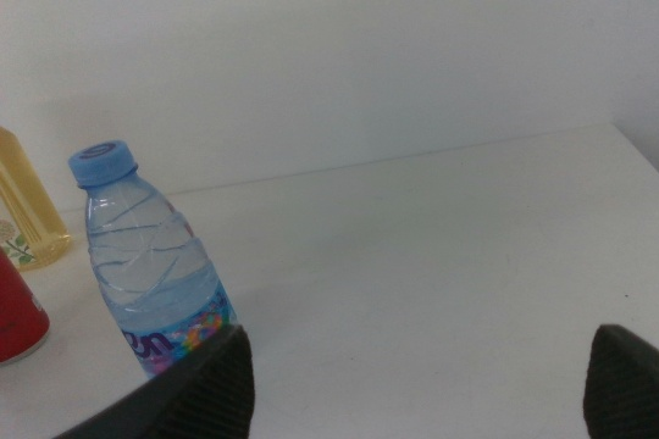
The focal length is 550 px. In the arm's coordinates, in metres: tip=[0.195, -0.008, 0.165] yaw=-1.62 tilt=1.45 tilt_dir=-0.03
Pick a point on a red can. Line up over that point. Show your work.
Red can: pixel (22, 315)
Going straight down, the gripper lands: below the picture
Error right in the picture: about -0.320 m
Error up in the picture: about 0.257 m
Picture right, in the arm's axes = (cos(yaw), sin(yaw)) = (cos(-1.62), sin(-1.62)) = (-0.049, -0.999)
Picture up, in the arm's axes = (-sin(yaw), cos(yaw)) = (0.999, -0.049)
Move = error right * picture right + error up * picture up = -0.320 * (-0.049, -0.999) + 0.257 * (0.999, -0.049) = (0.272, 0.307) m
New position = tip + move = (0.195, -0.008) + (0.272, 0.307) = (0.467, 0.299) m
Distance to move = sqrt(0.272^2 + 0.307^2) = 0.410 m
Lined up before moving (within 0.02 m)? 0.410 >= 0.02, so no
